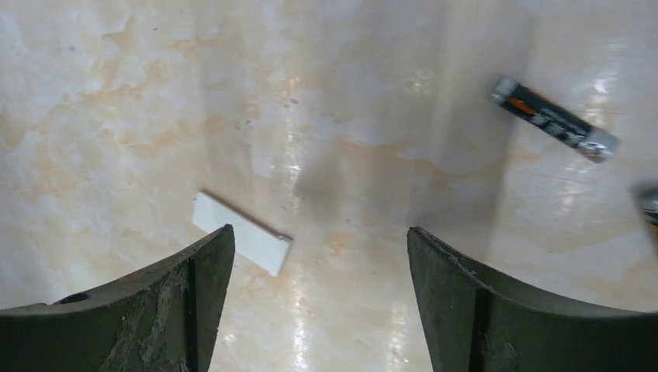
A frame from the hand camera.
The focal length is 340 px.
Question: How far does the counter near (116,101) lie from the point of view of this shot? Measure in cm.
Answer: 19 centimetres

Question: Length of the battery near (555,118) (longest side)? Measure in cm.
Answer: 4 centimetres

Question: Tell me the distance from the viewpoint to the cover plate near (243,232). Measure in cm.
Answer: 19 centimetres

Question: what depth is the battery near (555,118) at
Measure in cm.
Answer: 11 centimetres

